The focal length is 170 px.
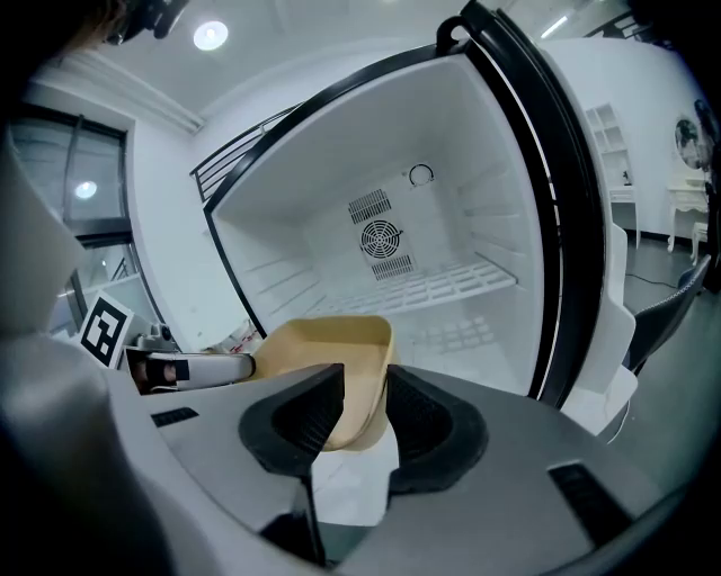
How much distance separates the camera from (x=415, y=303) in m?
0.213

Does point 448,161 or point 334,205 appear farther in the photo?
point 334,205

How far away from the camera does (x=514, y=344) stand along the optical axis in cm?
19.7

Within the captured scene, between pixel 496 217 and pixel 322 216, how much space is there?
33.9 centimetres

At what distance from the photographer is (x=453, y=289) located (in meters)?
0.203

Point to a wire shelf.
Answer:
(424,286)

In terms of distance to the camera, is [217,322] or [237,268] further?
[217,322]

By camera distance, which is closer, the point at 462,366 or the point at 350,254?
the point at 462,366

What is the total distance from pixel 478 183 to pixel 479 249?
0.398ft

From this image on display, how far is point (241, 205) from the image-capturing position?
0.224 m

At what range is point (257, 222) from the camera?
282 millimetres

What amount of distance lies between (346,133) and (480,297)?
0.377 metres

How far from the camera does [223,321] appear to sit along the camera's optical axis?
2.340 m

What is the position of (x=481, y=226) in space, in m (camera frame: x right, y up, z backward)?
(0.180, 0.086, -0.219)

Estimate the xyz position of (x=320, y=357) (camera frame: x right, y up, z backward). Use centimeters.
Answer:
(-4.5, -8.0, -17.4)

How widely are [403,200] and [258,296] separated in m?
0.324

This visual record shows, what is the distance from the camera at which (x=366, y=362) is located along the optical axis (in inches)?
5.90

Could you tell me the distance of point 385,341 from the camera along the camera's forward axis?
15.2cm
